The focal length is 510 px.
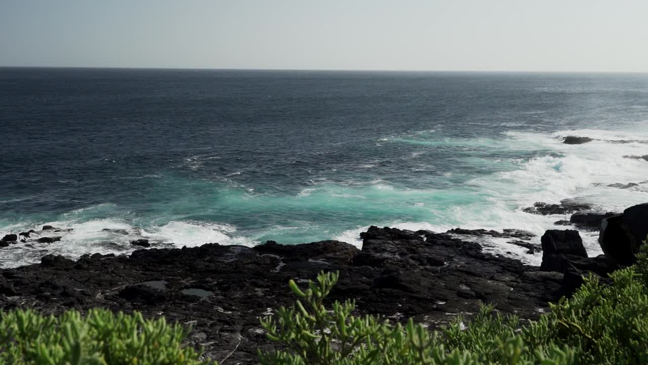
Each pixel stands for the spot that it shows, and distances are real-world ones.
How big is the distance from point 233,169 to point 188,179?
6933 millimetres

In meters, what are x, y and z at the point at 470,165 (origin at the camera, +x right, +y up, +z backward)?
(18.54, 2.22, -64.31)

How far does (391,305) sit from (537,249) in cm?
1540

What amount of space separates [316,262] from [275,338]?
25671 millimetres

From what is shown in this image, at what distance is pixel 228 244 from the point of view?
3847 cm

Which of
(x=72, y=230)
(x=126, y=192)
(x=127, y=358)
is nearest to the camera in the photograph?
(x=127, y=358)

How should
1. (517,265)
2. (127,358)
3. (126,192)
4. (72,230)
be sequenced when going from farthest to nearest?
(126,192), (72,230), (517,265), (127,358)

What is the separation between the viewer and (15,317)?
681cm

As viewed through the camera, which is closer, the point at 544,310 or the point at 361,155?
the point at 544,310

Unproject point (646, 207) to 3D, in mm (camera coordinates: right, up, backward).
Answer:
(19094, -1485, -30016)

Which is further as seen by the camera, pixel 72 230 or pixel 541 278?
pixel 72 230

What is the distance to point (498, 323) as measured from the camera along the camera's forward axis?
38.2ft

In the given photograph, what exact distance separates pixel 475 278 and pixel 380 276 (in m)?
6.00

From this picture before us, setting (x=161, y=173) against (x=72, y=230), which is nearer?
(x=72, y=230)

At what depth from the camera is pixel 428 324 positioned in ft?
80.5

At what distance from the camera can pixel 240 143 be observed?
79938mm

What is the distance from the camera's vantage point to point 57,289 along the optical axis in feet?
89.7

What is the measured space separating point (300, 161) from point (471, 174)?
21.8 meters

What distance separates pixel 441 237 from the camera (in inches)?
1479

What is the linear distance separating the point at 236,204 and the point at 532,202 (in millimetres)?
27964

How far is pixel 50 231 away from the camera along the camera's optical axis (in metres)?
38.6

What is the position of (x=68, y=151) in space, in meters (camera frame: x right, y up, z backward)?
(-34.95, 4.19, -69.31)

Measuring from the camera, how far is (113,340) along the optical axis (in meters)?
5.90
